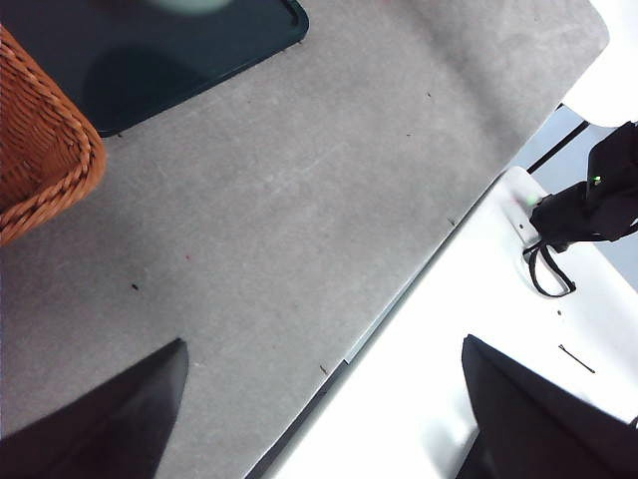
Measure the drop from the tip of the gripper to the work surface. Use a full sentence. The tool tip's height over the work surface is 23.3 centimetres.
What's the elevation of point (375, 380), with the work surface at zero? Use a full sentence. Relative to the work surface, the height of point (375, 380) is 0.0 centimetres.
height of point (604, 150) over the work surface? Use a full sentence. Point (604, 150) is 11.2 centimetres above the work surface.
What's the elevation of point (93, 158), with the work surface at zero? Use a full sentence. Relative to the work surface, the height of point (93, 158) is 6.2 centimetres.
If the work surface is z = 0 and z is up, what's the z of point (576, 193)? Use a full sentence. Relative to the work surface, the height of point (576, 193) is 6.2 centimetres.
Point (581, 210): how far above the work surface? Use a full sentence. Point (581, 210) is 6.6 centimetres above the work surface.
